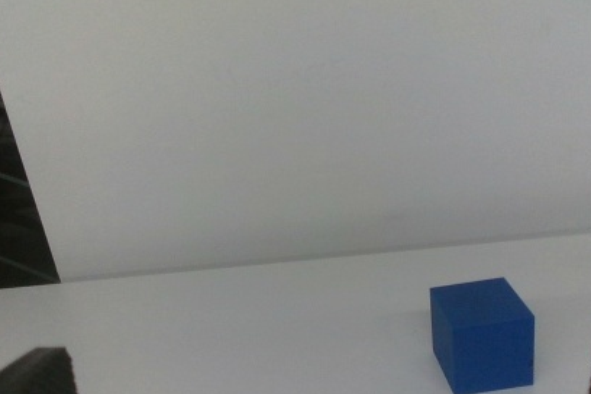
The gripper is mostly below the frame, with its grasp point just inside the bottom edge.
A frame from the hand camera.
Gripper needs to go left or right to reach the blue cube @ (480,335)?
right

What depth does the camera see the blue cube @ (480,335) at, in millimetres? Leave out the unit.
389

